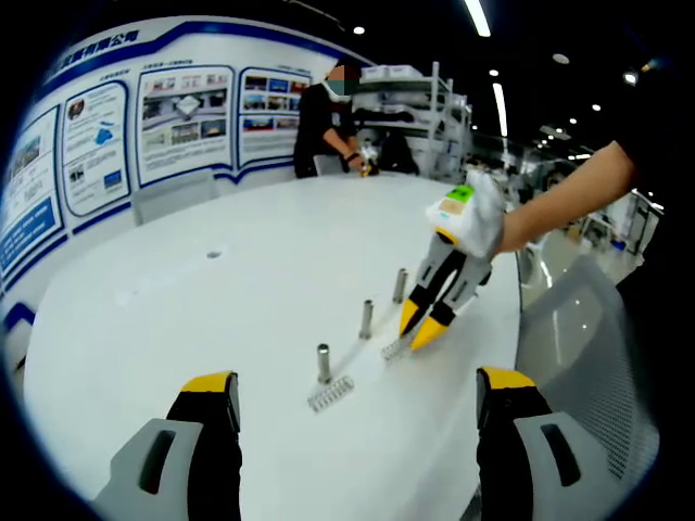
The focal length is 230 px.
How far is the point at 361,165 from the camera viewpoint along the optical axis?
4.726ft

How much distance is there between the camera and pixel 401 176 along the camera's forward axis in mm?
1613

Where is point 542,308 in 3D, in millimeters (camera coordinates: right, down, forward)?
(322, 73, 289)

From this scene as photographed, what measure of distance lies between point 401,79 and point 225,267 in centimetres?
252.1

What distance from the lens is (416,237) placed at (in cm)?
60.2

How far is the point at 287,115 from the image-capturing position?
2.126 metres

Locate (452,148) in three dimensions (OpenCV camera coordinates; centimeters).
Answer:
(145.1, -172.6, 283.3)

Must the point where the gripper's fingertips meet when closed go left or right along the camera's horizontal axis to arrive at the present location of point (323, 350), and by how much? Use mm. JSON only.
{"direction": "left", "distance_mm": 32}

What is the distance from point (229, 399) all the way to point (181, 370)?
0.227 meters

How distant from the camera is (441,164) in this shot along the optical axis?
284.2cm

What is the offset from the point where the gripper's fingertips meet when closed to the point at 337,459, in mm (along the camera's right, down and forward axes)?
(-18, 120, 40)

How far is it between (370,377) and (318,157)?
4.840ft

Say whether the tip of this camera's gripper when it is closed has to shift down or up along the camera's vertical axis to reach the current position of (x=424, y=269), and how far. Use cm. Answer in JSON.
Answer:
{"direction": "up", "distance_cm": 5.4}

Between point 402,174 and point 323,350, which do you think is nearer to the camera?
point 323,350

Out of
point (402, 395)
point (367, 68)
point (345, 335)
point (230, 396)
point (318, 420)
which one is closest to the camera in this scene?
point (230, 396)

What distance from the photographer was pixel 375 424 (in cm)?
19.1

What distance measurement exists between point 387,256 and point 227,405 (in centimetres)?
44.9

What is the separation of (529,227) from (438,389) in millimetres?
219

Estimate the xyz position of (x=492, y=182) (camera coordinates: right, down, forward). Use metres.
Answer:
(0.124, -0.074, 0.169)

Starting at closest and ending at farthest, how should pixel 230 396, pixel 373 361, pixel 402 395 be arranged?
pixel 230 396 < pixel 402 395 < pixel 373 361

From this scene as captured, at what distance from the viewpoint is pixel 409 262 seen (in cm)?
47.8

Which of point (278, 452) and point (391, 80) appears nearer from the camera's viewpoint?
point (278, 452)

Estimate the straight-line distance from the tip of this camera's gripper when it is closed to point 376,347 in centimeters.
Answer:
17.4

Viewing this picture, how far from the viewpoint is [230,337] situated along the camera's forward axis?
27.4 cm

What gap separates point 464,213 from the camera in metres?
0.186

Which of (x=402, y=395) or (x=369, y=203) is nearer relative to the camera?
(x=402, y=395)

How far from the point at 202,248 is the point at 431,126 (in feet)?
7.146
